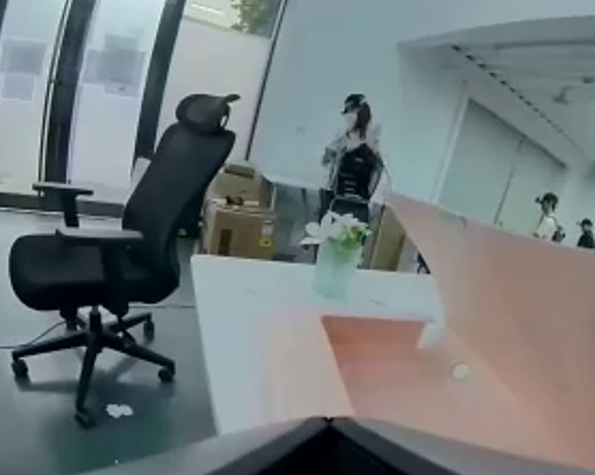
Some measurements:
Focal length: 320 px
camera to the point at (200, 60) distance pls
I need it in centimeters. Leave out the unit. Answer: 265.7
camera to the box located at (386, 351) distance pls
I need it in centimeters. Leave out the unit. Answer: 40.8
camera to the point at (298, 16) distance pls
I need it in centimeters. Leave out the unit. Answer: 258.2
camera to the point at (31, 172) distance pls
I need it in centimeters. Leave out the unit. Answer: 237.3
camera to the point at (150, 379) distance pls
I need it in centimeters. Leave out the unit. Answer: 117.4
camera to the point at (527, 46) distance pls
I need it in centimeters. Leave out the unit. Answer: 229.6
